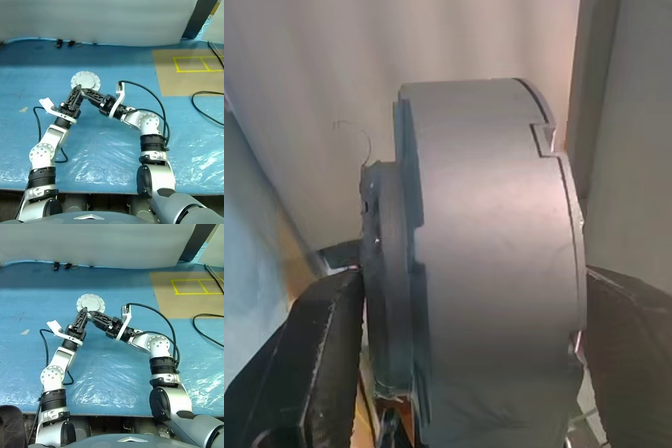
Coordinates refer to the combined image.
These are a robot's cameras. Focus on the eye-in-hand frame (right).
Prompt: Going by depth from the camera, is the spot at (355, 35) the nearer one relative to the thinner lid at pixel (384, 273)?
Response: no

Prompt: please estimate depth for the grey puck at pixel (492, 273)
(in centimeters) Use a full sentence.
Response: The grey puck at pixel (492, 273) has a depth from the camera of 8.5 centimeters.

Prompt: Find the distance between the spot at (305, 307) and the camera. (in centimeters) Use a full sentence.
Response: In this image, the depth of the spot at (305, 307) is roughly 8.1 centimeters.

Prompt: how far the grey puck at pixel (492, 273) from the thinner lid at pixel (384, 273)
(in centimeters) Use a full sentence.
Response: A straight line from the grey puck at pixel (492, 273) to the thinner lid at pixel (384, 273) would be 2.2 centimeters long.

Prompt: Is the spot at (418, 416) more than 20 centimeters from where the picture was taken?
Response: no

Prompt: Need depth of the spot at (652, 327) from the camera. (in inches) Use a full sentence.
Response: The range from the camera to the spot at (652, 327) is 2.9 inches.

